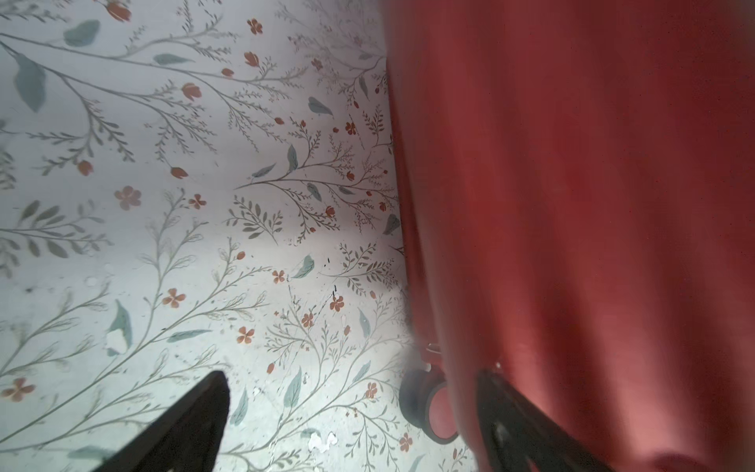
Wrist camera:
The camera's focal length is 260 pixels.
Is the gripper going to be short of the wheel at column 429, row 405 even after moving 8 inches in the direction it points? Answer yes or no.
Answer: No.
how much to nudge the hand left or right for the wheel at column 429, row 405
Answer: Right by 7.7 centimeters.
